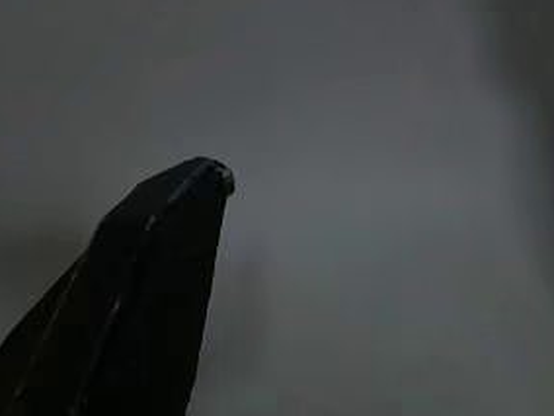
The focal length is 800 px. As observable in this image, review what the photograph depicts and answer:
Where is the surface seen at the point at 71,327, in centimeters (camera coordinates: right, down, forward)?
(-1.9, 1.1, 8.0)

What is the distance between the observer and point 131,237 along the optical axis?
8.8 cm

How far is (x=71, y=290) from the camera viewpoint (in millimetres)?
85

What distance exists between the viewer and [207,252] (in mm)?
108

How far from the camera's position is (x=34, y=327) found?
82 mm

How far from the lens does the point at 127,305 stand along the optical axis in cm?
8.2

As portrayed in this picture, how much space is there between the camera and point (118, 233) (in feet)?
0.295

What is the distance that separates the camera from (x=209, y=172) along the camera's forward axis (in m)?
0.108

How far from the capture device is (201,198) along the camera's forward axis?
0.104m

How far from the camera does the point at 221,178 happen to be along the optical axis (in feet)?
0.371
